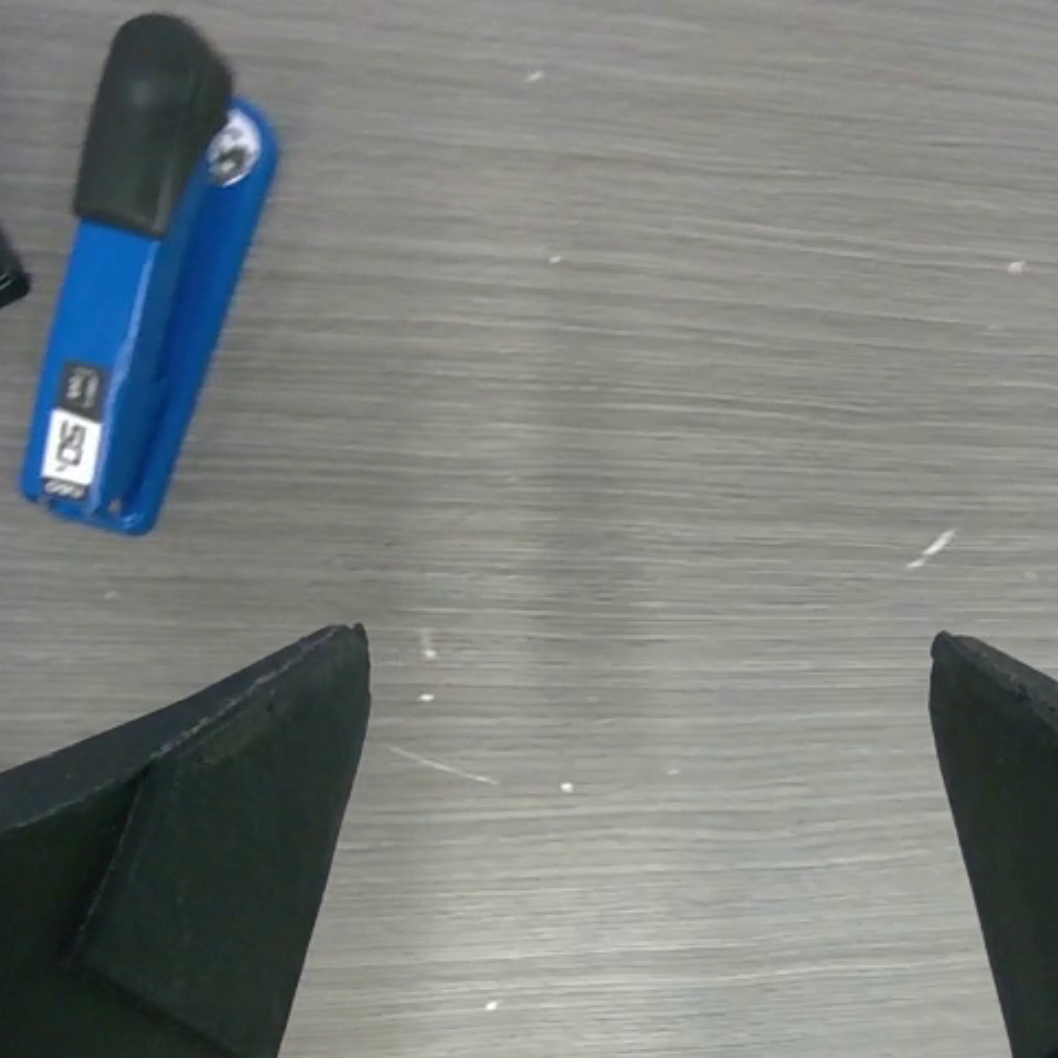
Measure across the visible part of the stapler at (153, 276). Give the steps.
Physical size ≈ 5.1 cm
Edges: (71, 256), (229, 295)
Size in the image = √((229 − 71)² + (295 − 256)²) = 163 px
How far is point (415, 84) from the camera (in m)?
0.34
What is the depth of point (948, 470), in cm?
36.3
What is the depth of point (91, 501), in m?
0.28
